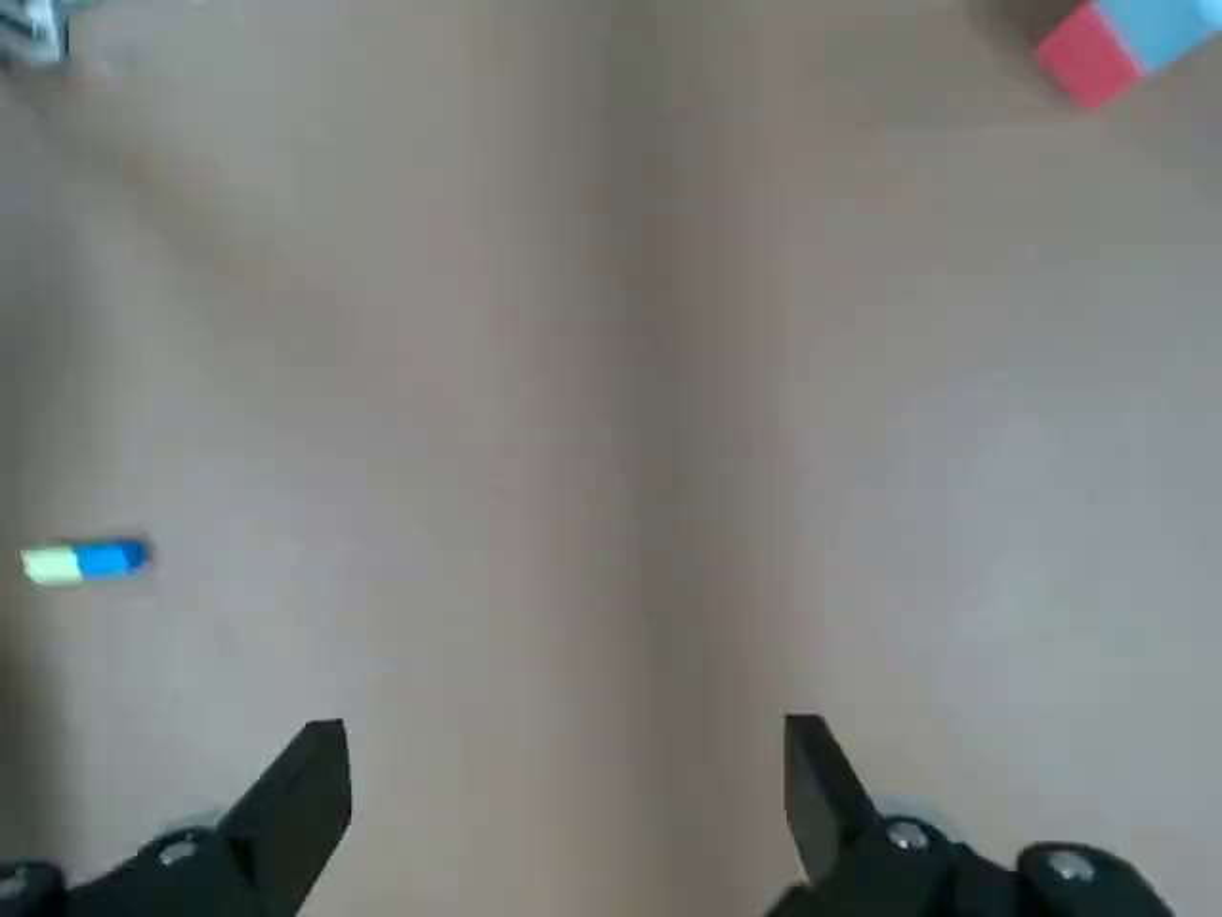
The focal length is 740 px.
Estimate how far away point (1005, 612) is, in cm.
53.6
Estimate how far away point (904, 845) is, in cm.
9.3
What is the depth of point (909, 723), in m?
0.545
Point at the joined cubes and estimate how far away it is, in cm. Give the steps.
Pixel: (86, 558)
Endpoints: (24, 567), (151, 556)
Size in the image = sqrt((151 - 24)^2 + (567 - 556)^2) = 127 px
Real size ≈ 10.1 cm
Distance from the camera = focal length * real size / size in the image = 740 * 10.1 / 127 = 58.9 cm
